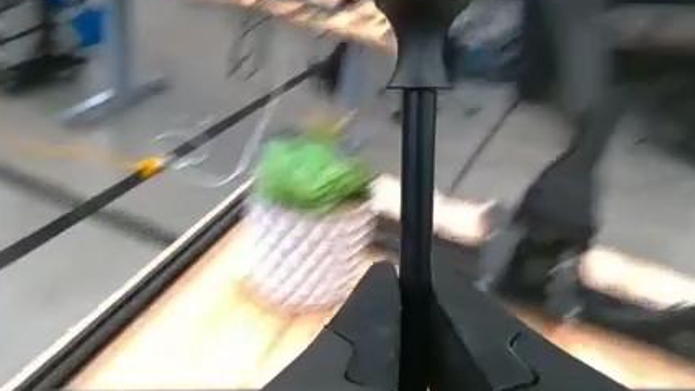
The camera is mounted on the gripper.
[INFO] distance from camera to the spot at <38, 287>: 1.65 meters
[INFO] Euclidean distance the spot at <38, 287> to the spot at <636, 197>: 2.92 meters
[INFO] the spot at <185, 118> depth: 2.82 meters
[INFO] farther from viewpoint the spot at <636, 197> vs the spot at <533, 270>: the spot at <636, 197>
